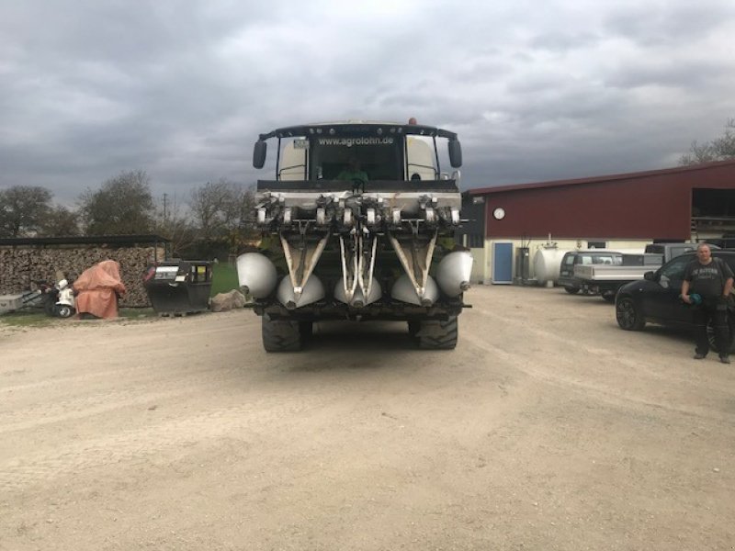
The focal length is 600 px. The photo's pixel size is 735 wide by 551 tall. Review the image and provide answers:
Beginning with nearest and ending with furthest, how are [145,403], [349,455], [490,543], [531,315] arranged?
[490,543]
[349,455]
[145,403]
[531,315]

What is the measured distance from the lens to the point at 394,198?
6.96 m

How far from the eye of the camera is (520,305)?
18156 mm

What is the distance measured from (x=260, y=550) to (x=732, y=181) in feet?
112

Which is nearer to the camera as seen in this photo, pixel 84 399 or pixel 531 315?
pixel 84 399

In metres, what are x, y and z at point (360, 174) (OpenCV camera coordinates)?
(-0.10, -1.49, 8.89)

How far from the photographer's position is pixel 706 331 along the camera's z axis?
360 inches

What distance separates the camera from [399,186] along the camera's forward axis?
7078mm

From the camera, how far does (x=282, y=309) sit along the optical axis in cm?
743

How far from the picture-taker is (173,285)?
15688mm

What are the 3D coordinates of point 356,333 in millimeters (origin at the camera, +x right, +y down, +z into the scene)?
(-214, 1087, 11266)

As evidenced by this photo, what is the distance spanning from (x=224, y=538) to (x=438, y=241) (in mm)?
4585

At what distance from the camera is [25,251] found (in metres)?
19.9

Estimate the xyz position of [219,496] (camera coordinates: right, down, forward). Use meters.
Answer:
(-1.00, 1.49, 4.09)

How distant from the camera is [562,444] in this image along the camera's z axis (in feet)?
16.6

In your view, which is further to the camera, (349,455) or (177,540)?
(349,455)

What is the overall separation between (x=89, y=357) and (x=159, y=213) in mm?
34771

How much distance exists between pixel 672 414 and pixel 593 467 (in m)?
1.97

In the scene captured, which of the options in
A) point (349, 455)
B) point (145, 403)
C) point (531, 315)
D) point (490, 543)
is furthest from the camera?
point (531, 315)

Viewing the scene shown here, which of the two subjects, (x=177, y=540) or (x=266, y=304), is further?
(x=266, y=304)

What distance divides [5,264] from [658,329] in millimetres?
19497

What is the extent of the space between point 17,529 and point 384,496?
2.27 m

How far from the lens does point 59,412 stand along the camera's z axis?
20.7 ft
